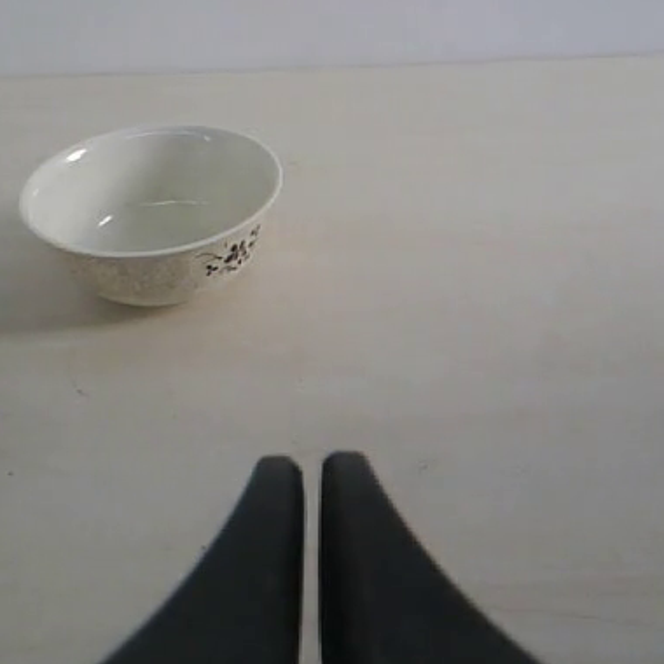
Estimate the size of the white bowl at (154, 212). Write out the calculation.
True size ~ 11.0 cm
Edges: (21, 216), (264, 216)
Size in pixels = 264 - 21 = 243 px
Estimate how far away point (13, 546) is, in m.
0.314
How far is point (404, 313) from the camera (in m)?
0.419
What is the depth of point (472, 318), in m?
0.414
